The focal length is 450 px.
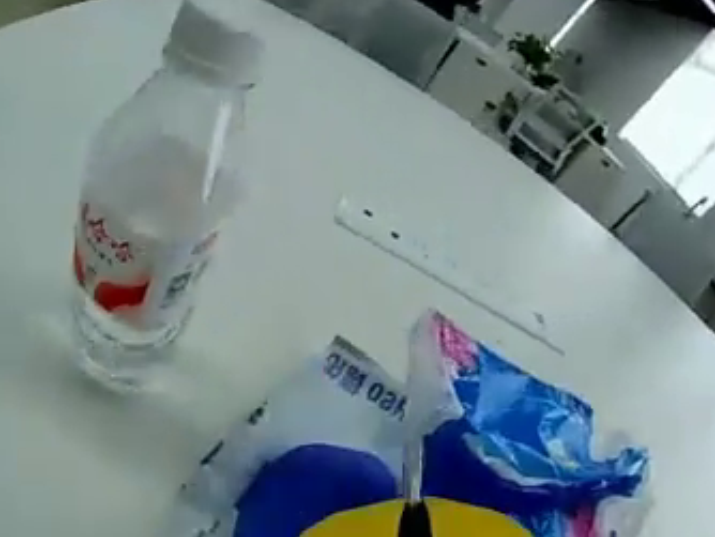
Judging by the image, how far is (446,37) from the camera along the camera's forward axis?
93.2 cm

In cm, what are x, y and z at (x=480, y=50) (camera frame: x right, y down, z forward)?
(78.1, -148.5, 271.5)

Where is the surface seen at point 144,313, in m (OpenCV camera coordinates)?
(-0.081, 0.015, 0.157)

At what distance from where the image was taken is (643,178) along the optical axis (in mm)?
3244

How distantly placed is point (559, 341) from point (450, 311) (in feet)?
0.56

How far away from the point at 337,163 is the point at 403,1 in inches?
25.74

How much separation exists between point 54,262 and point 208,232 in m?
0.15

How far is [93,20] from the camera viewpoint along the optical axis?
432 mm

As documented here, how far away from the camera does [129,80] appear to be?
38.4 centimetres

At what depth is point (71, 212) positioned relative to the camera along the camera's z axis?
25.3 cm

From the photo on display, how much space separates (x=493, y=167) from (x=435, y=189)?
0.922 ft

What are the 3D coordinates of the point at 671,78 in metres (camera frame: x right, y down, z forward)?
(3.025, -1.994, 3.420)

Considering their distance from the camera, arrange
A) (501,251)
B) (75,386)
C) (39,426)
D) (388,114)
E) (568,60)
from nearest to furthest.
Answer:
(39,426)
(75,386)
(501,251)
(388,114)
(568,60)

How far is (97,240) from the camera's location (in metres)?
0.14

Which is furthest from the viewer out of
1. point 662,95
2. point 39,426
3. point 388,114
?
point 662,95

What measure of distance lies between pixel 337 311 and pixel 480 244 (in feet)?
0.87

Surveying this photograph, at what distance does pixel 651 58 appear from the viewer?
3.77 m

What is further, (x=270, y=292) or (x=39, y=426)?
(x=270, y=292)

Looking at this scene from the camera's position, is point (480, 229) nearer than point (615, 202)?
Yes

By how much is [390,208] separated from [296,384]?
10.01 inches

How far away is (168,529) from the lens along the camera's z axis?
16.6 centimetres

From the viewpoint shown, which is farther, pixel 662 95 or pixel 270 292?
pixel 662 95

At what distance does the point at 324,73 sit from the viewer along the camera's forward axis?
0.66m
